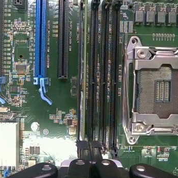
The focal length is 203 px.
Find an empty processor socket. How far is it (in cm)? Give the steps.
Location: (164, 90)
Opposite edges: (163, 135), (165, 46)
Apparent size = sqrt((165 - 163)^2 + (135 - 46)^2) = 89 px
Actual size: about 8.4 cm
Depth = focal length * actual size / apparent size = 203 * 8.4 / 89 = 19.2 cm
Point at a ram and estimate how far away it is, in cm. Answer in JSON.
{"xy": [81, 66], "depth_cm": 19.2}
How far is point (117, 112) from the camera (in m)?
0.193
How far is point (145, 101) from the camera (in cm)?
19.3
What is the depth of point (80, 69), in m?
0.192
